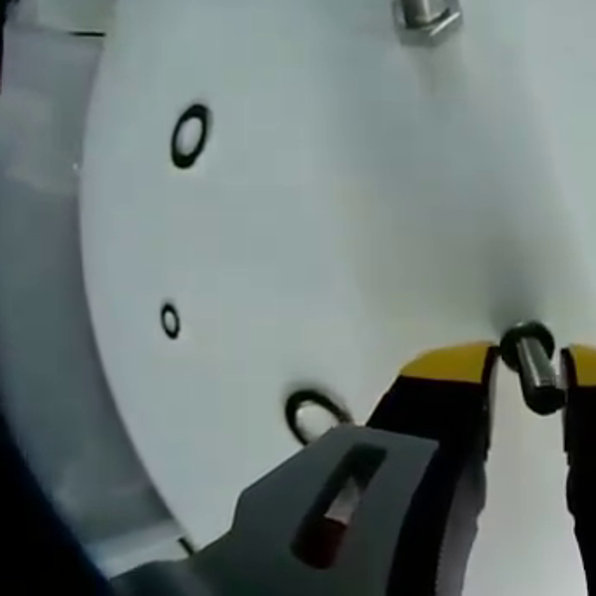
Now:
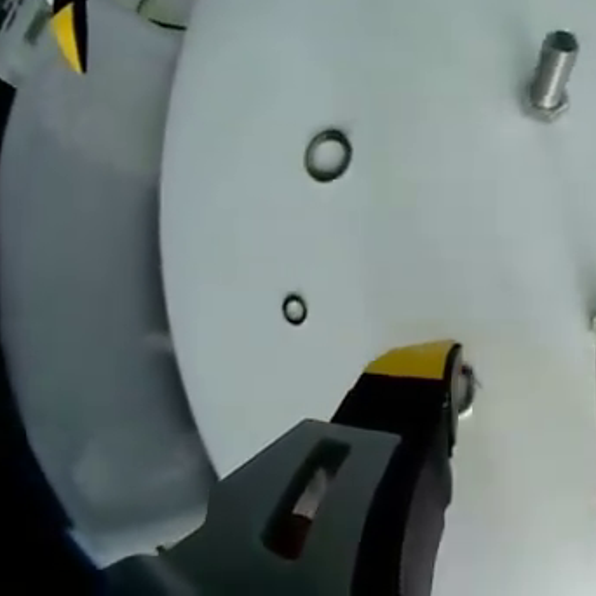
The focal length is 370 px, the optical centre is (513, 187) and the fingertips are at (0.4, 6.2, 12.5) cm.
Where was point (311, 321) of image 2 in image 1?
[184, 334]
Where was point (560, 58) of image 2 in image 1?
out of view
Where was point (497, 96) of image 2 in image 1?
[373, 28]
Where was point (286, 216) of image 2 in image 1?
[157, 212]
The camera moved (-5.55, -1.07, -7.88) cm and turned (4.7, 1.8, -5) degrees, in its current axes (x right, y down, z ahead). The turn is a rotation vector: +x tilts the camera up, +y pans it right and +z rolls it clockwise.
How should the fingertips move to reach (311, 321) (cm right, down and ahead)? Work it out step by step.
In image 1: (184, 334)
Lens distortion: too large to triangulate
Depth by eye ~ 18.5 cm
Right of the camera ~ -12.0 cm
Down from the camera ~ 8.0 cm
From the fingertips = (right, down, depth) - fingertips = (-12.0, 8.0, 18.5) - (0.4, 6.2, 12.5) = (-12.4, 1.8, 6.0) cm
If I closed now, would that point be between the fingertips? no
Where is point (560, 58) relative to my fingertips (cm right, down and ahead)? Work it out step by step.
In image 1: out of view, so can't triangulate
Depth by eye ~ 18.1 cm
Right of the camera ~ 2.4 cm
Down from the camera ~ -6.6 cm
From the fingertips = (right, down, depth) - fingertips = (2.4, -6.6, 18.1) - (0.4, 6.2, 12.5) = (2.0, -12.8, 5.6) cm
If I closed now, would that point be between the fingertips? no
